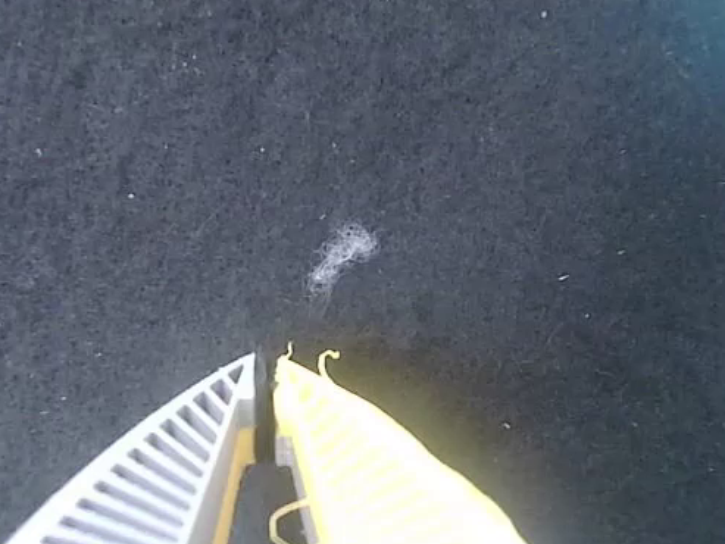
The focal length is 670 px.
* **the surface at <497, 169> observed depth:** 0.159 m
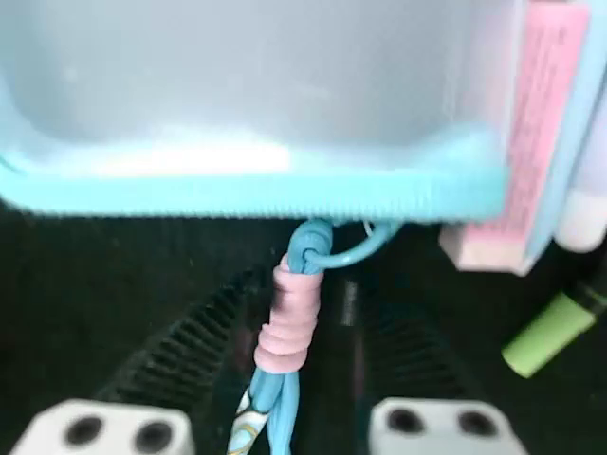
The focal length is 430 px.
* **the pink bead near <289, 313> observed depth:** 0.120 m
